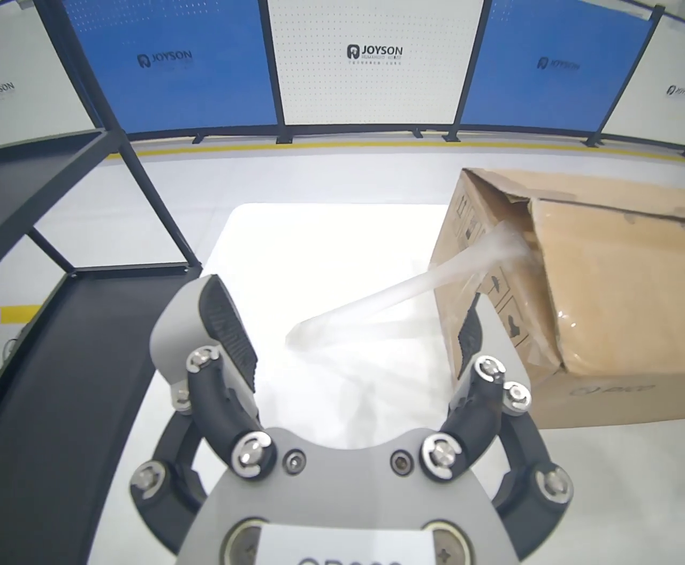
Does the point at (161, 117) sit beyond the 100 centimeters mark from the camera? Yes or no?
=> Yes
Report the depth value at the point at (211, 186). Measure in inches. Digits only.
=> 68.7
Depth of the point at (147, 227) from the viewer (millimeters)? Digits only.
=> 1468
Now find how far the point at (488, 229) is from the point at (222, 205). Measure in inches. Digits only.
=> 68.1
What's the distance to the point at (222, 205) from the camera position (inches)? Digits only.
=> 63.4
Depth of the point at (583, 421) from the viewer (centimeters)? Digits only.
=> 24.1
